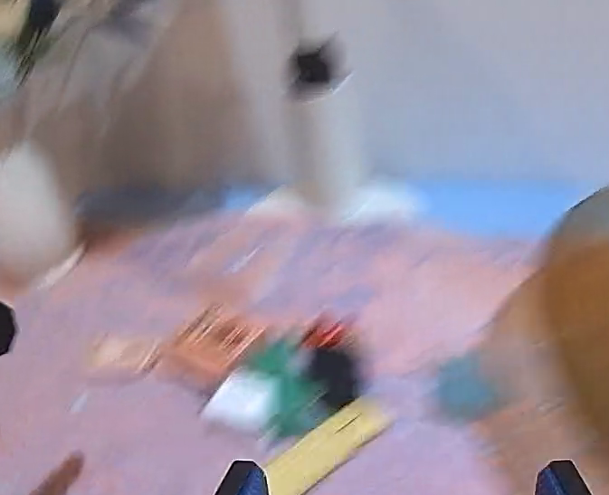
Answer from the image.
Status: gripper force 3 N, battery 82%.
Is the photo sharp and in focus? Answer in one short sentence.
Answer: No, the photo is very blurry.
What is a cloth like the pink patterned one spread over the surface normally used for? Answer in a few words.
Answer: Covering a surface
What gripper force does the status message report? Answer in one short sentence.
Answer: The reported gripper force is 3 N.
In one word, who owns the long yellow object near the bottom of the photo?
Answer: Unknown
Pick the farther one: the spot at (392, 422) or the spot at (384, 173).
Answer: That would be the spot at (384, 173).
